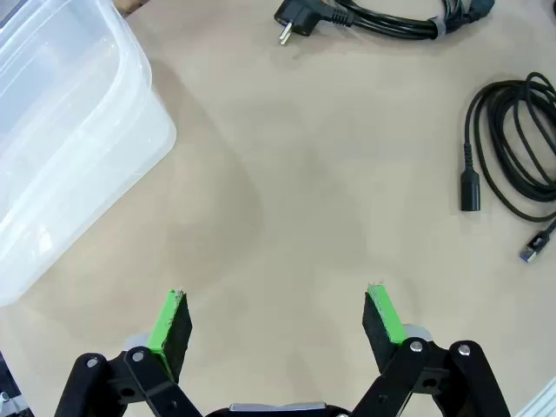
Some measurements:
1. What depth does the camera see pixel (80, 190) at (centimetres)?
It's roughly 19.9 centimetres from the lens.
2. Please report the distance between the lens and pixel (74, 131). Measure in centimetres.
Pixel (74, 131) sits about 15.9 centimetres away.
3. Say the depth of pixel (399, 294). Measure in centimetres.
The depth is 22.9 centimetres.
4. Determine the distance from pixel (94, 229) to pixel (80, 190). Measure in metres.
0.080 metres
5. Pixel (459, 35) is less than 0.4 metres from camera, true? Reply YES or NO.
YES
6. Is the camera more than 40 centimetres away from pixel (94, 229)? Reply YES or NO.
NO
